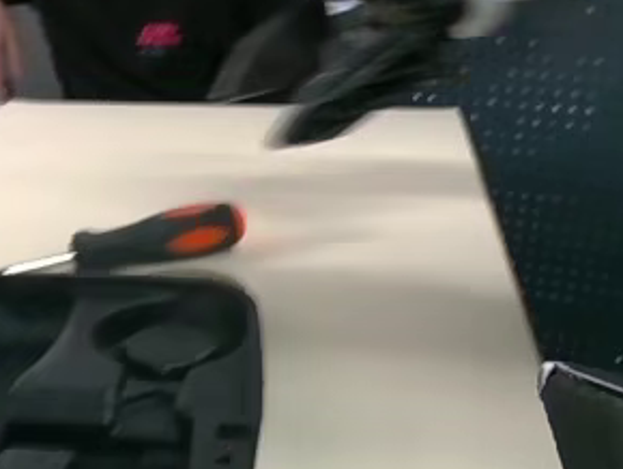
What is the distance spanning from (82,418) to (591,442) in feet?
0.638

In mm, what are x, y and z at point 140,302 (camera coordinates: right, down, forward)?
(-67, 27, 326)

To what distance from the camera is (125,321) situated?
0.319m

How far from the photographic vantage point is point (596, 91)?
974 millimetres

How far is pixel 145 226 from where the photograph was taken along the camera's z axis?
410 millimetres

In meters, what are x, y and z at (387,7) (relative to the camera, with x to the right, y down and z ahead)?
(0.031, -0.094, 0.382)

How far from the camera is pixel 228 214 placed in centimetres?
41.9

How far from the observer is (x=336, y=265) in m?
0.407

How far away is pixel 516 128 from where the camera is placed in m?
0.995

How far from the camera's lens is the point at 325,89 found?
1.364ft

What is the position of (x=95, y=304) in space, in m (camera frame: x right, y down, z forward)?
(-0.084, 0.027, 0.321)

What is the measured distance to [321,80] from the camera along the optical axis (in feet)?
1.370

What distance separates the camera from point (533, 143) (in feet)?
3.275
